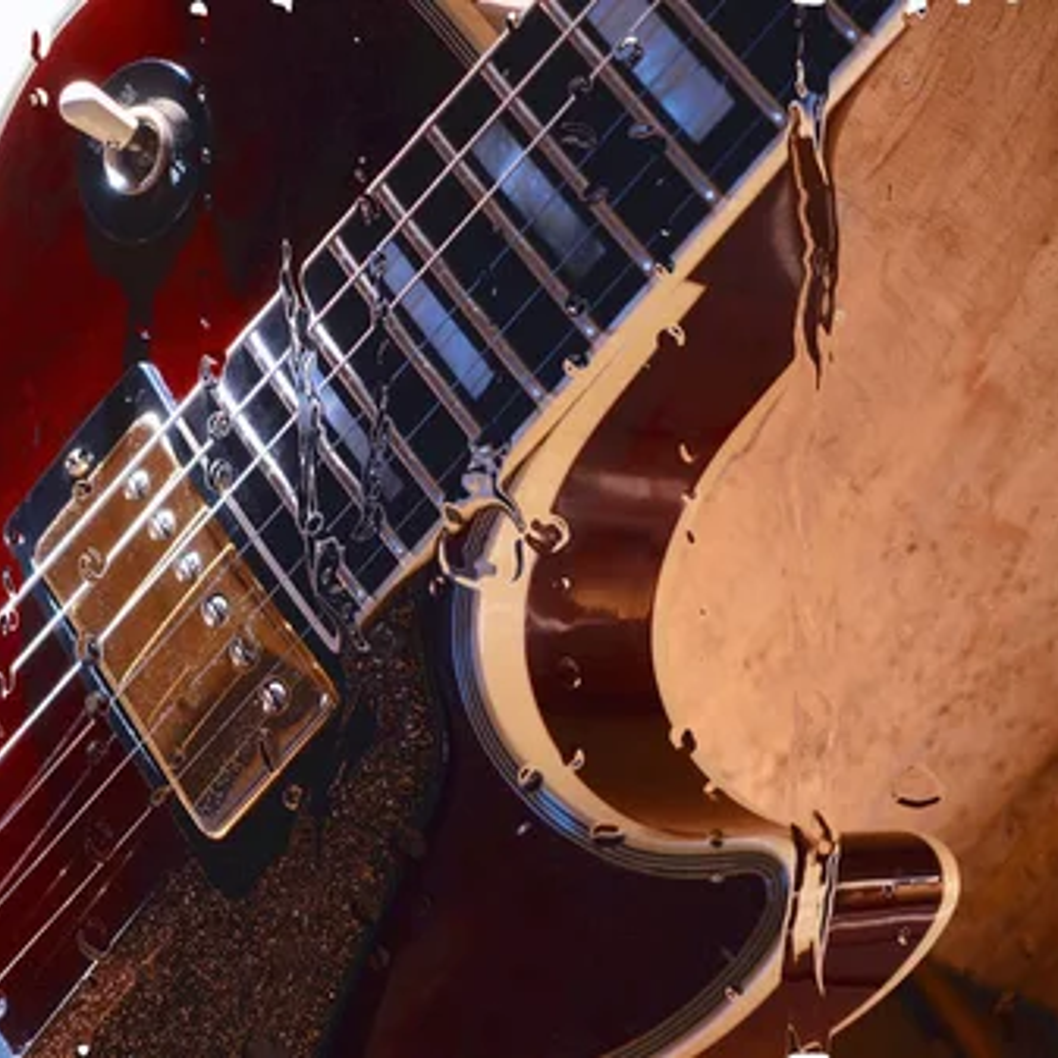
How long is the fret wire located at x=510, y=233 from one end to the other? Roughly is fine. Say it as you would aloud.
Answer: Five centimetres
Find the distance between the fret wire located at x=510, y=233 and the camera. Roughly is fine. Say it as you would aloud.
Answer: Sixty-five centimetres
